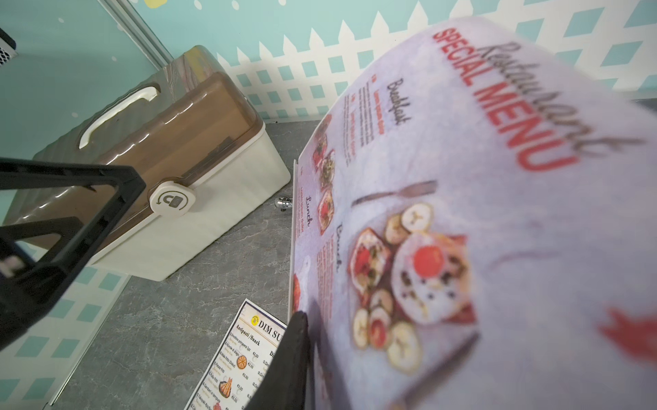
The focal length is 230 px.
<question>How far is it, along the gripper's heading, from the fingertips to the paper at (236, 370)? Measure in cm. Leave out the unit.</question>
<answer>11.9</answer>
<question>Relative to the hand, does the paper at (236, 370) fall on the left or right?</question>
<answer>left</answer>
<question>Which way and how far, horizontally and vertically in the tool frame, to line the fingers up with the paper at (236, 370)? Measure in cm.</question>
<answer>left by 12.0, then down by 24.9</answer>
